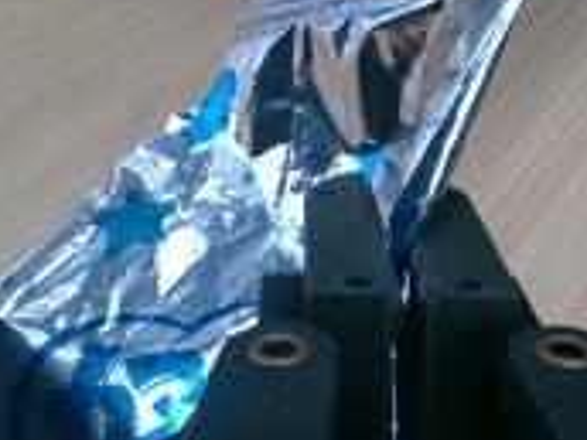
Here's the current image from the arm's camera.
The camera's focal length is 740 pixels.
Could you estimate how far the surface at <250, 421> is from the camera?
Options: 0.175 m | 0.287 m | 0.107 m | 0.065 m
0.065 m
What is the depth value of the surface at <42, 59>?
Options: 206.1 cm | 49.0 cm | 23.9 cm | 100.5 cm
23.9 cm
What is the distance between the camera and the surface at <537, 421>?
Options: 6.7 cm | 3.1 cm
6.7 cm
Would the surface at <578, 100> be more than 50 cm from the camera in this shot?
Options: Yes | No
No
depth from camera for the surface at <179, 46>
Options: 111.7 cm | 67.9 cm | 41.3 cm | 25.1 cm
25.1 cm
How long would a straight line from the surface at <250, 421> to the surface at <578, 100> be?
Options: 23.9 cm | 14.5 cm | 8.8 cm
23.9 cm
